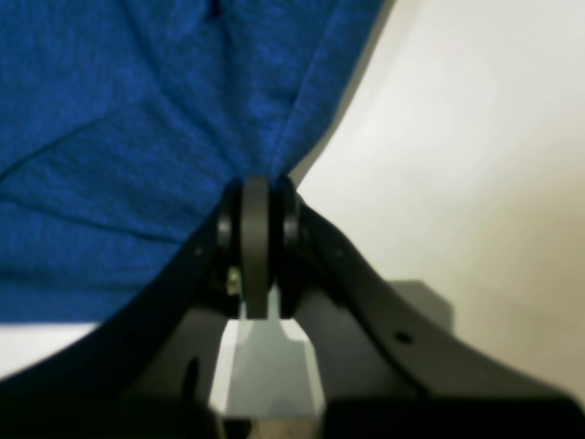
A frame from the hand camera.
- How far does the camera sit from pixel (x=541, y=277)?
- 4.6 in from the camera.
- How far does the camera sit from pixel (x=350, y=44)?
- 4.6 in from the camera.
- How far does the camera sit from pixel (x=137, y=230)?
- 5.0 in from the camera.
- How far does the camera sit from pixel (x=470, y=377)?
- 2.0 in from the camera.
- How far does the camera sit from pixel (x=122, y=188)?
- 5.0 in from the camera.
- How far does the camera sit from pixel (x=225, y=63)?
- 4.7 in from the camera.
